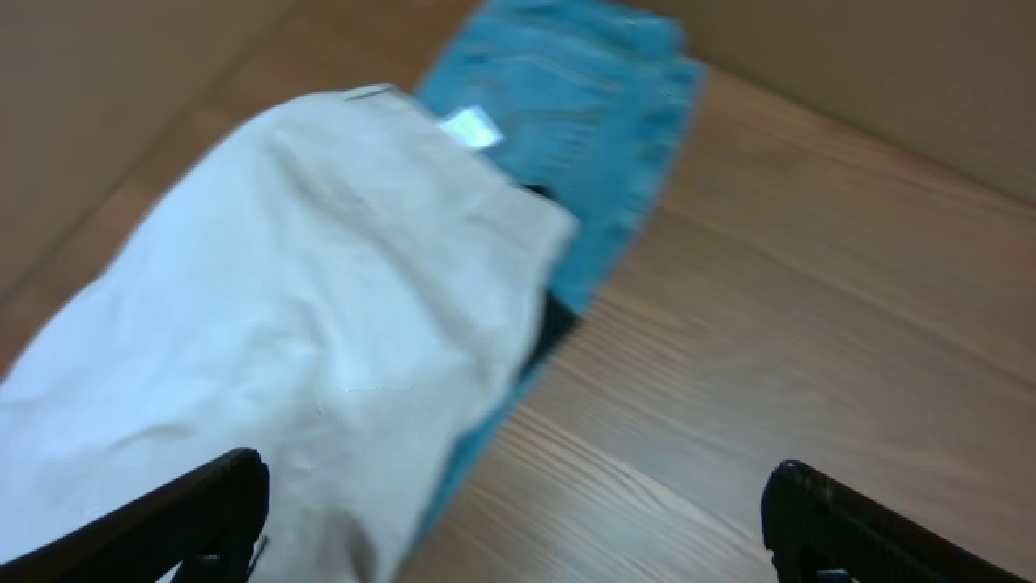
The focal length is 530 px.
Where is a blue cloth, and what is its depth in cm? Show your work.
Pixel: (580, 80)
Edge pixels: (447, 49), (659, 190)
Apparent size = sqrt((659 - 447)**2 + (190 - 49)**2) = 255 px
Physical size ~ 22.8 cm
Distance from the camera = focal length * physical size / apparent size = 530 * 22.8 / 255 = 47.4 cm
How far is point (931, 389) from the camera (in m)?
0.404
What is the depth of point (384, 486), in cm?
32.4
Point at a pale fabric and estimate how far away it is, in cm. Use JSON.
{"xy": [300, 326], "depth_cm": 33.0}
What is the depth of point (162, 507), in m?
0.069
